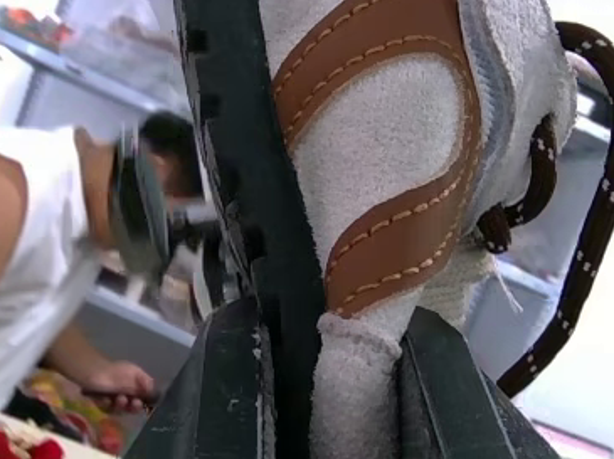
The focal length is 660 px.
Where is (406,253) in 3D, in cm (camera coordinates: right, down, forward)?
(1.2, 0.3, 8.1)

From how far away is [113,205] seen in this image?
0.160 meters

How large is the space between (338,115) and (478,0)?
0.083 feet

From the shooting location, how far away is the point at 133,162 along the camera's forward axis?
0.165 m

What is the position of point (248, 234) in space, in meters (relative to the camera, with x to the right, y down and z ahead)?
(-0.008, 0.001, 0.092)

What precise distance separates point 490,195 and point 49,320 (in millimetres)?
999

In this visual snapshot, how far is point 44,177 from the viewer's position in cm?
91.5

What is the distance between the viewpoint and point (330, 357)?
2.98 inches

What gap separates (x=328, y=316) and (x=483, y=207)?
0.039 m

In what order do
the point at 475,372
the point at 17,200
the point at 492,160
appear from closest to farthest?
the point at 475,372 → the point at 492,160 → the point at 17,200

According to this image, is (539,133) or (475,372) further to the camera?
(539,133)

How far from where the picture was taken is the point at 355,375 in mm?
74

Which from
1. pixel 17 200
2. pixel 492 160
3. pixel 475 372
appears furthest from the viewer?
pixel 17 200

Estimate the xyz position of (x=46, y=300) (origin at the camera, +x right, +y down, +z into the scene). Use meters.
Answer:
(-0.385, 0.104, 0.953)

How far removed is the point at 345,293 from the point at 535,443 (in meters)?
0.026

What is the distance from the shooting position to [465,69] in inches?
3.67

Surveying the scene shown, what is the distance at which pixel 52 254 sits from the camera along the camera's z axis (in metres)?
0.922

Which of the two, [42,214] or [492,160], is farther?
[42,214]

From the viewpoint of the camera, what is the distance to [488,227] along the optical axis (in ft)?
0.369

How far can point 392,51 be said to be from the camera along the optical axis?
94mm

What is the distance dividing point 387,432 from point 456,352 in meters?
0.012

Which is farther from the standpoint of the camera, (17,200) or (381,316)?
(17,200)

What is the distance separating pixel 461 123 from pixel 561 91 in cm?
3.3
